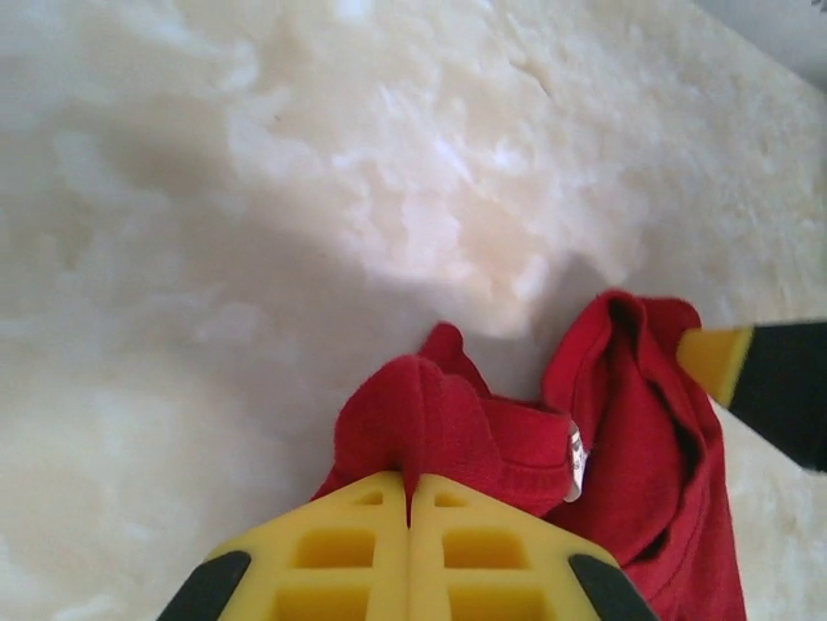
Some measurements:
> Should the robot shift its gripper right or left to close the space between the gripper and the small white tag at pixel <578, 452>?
right
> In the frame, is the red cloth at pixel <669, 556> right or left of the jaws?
right
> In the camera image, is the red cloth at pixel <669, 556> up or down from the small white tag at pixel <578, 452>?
down
